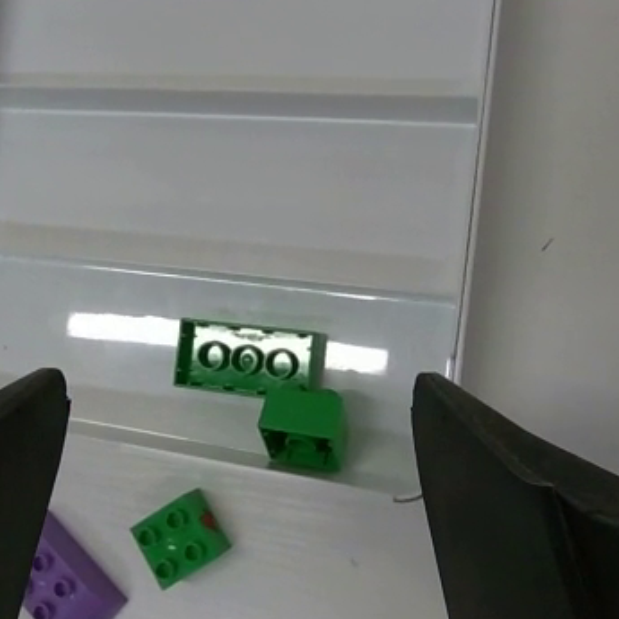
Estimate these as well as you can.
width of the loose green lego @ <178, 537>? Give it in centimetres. I'd say 3.5 cm.
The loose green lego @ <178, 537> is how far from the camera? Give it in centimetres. Close to 31.2 cm.
